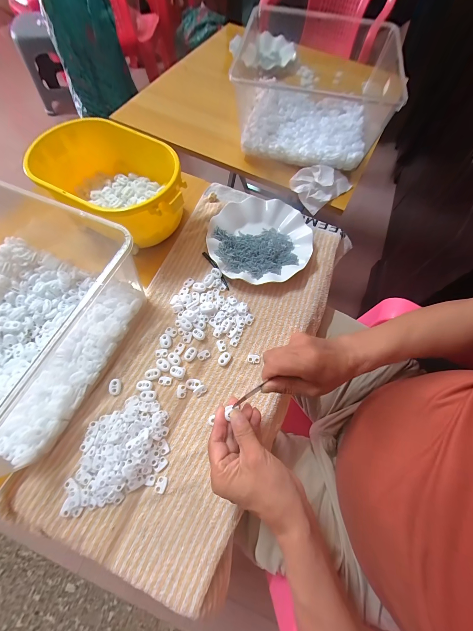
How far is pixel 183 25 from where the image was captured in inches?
51.02

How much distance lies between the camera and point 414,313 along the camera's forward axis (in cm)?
33.8

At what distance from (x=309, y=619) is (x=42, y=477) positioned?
13.03 inches

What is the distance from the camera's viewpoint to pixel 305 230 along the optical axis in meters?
0.44

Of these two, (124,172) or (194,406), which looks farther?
(124,172)

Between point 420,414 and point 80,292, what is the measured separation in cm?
49.6

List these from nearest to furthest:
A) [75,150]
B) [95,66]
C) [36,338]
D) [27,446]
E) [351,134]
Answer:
[27,446] → [36,338] → [75,150] → [351,134] → [95,66]

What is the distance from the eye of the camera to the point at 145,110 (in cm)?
62.9

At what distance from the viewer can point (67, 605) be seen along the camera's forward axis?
600 millimetres

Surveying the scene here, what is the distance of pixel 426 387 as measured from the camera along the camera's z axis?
294 mm

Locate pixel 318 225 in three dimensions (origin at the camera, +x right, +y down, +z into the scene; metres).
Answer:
(0.161, -0.171, 0.475)

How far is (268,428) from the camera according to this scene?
327 mm

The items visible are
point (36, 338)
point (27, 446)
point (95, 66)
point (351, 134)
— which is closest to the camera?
point (27, 446)

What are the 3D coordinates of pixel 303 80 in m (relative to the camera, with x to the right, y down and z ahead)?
(0.189, -0.651, 0.707)

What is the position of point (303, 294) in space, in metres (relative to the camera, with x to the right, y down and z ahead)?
(0.115, -0.033, 0.412)

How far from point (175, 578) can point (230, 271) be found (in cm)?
40.1

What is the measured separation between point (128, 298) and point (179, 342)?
0.326ft

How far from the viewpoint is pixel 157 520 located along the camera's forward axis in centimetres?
28.1

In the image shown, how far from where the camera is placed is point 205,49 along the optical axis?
788mm

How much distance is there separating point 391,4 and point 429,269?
112.3 cm

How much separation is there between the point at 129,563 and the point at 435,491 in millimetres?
333

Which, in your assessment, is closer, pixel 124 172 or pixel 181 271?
pixel 181 271

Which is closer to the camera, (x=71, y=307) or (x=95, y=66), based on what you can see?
(x=71, y=307)
